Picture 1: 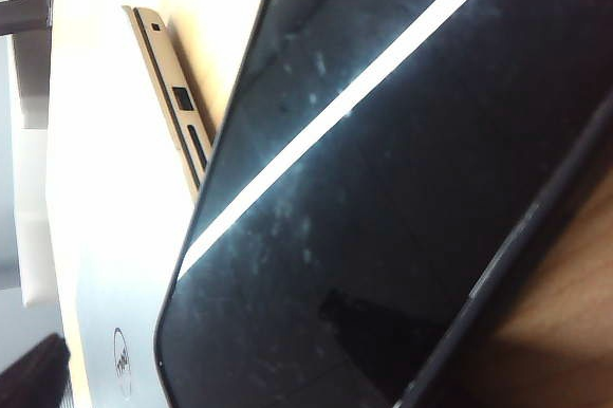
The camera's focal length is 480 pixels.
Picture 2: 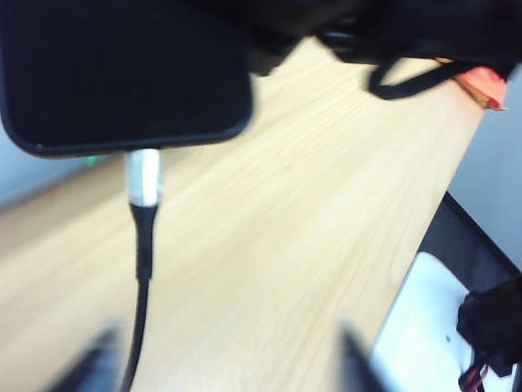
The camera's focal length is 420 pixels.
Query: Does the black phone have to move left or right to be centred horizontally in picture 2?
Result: Right
